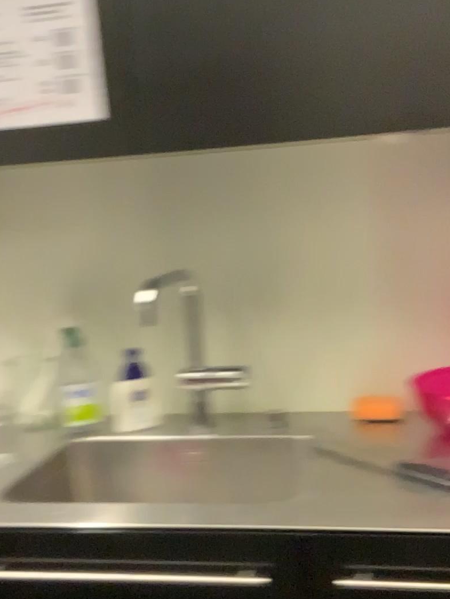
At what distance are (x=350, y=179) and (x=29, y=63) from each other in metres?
0.64

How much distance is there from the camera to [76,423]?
1958mm

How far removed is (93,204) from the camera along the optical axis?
1923mm

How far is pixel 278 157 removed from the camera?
1.82 m

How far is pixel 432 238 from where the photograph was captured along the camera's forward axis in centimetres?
178

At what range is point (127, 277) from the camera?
1.92 m

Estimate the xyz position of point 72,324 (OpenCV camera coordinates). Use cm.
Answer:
(-32, 5, 196)

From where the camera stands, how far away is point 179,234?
6.17 ft

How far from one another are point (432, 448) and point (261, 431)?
346 mm

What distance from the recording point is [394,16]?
54.8 inches

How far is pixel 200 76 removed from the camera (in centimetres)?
147

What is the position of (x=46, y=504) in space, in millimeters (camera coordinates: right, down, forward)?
(-286, 329, 1469)

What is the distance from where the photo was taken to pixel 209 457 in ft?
5.72

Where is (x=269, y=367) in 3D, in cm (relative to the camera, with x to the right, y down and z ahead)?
(9, 14, 188)
